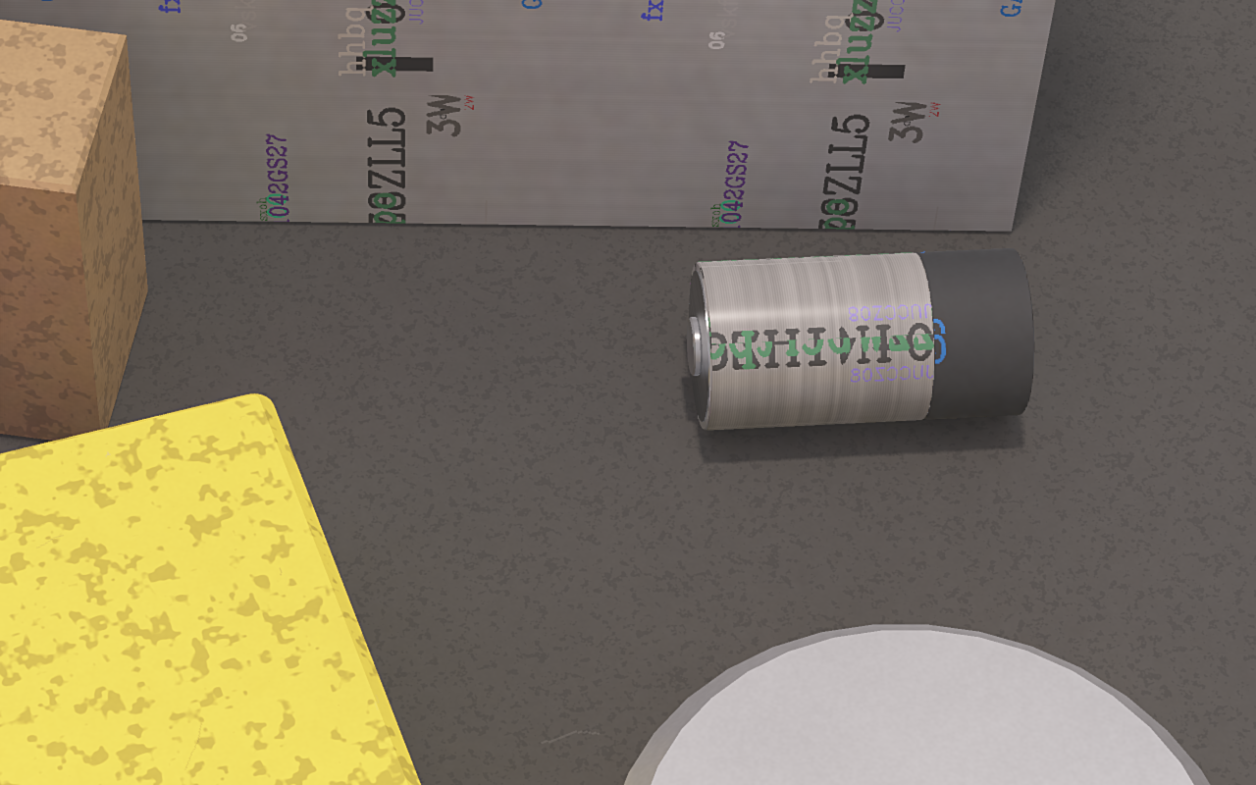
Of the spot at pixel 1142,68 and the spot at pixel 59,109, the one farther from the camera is the spot at pixel 1142,68.
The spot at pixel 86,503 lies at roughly 19.1 inches from the camera.
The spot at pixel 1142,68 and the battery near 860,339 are 4.1 inches apart.
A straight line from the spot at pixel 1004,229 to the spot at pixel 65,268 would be 6.3 inches long.
